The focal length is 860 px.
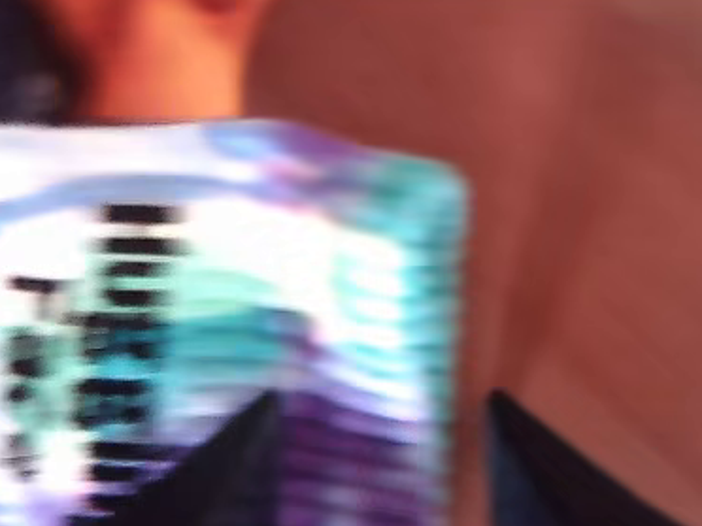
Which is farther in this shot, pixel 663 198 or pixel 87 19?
pixel 87 19

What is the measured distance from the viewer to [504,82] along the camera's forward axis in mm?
137

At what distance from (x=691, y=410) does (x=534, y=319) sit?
27 mm

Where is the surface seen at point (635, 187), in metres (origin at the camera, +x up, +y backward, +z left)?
(0.012, -0.133, -0.044)

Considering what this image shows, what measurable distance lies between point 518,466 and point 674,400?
38 millimetres

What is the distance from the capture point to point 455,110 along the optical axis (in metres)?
0.14

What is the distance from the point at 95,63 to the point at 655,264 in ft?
0.33

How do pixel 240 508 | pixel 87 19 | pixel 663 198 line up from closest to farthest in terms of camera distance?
1. pixel 240 508
2. pixel 663 198
3. pixel 87 19

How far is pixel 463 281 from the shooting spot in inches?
5.46

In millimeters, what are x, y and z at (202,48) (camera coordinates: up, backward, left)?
(37, -148, 26)

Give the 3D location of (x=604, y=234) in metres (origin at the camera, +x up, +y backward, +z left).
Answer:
(0.004, -0.134, -0.040)

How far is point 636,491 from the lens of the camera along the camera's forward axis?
0.13 metres

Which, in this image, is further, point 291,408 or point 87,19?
point 87,19

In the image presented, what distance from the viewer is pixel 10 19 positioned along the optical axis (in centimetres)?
14.3

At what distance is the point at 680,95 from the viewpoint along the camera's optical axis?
13.1 cm

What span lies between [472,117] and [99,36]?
68mm

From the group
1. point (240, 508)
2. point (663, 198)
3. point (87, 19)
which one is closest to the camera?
point (240, 508)

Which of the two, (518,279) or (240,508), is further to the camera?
(518,279)

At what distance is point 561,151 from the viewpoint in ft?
0.44

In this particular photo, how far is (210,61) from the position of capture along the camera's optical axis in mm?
148

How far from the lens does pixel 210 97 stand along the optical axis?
0.486ft

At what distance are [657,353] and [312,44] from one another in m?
0.07
